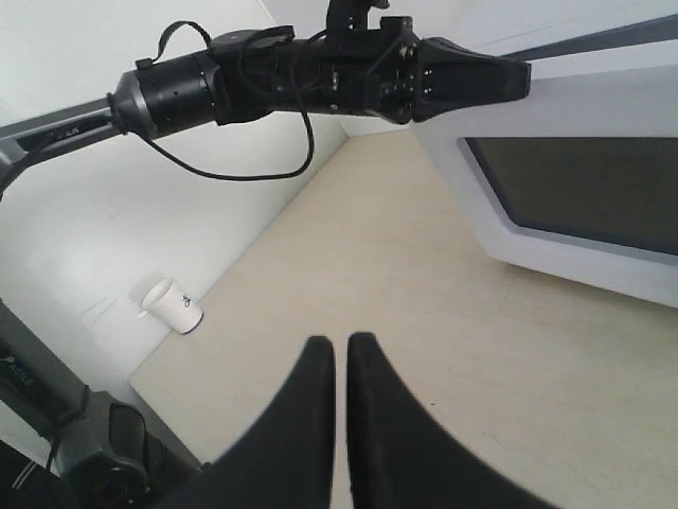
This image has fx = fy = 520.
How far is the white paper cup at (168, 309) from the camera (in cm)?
94.9
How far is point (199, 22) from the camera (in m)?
1.02
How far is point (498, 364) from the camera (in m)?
0.53
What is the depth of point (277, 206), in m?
1.15
